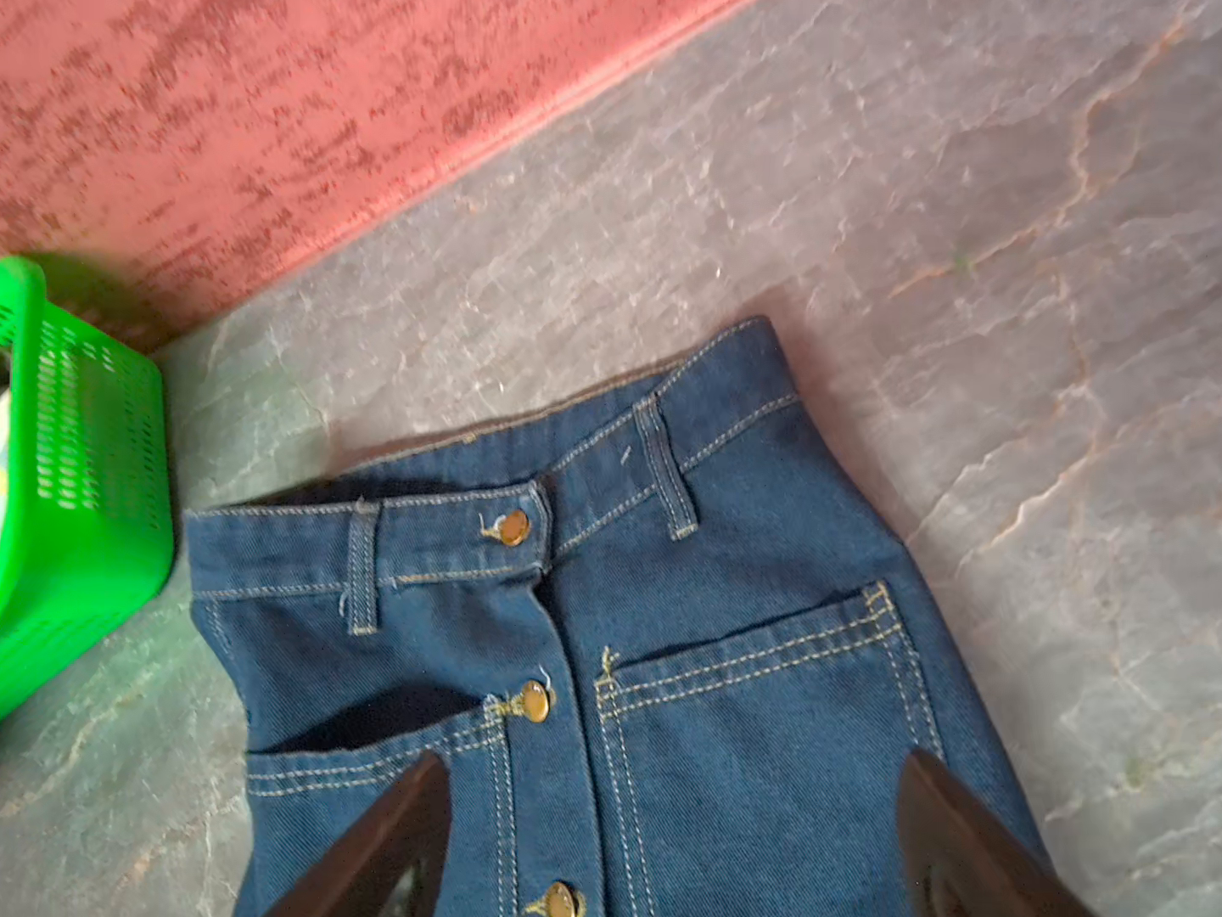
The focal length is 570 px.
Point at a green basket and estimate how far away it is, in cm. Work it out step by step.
Position in the image: (83, 554)
Endpoints: (16, 257), (16, 706)
Span in pixels = 706 − 257 = 449 px
Actual span ≈ 29.1 cm
Distance = focal length × actual span ÷ span in pixels = 570 × 29.1 ÷ 449 = 36.9 cm
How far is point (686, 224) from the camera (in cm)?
29.4
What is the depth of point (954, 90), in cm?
25.4
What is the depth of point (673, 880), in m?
0.209
